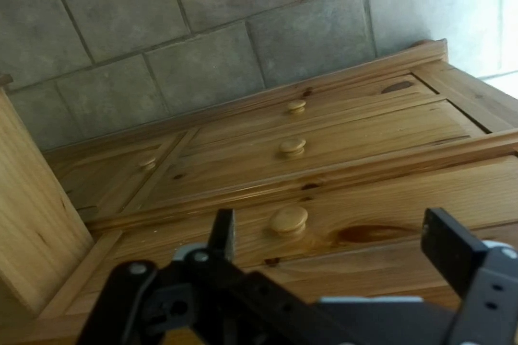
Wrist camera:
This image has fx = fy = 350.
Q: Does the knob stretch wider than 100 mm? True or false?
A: false
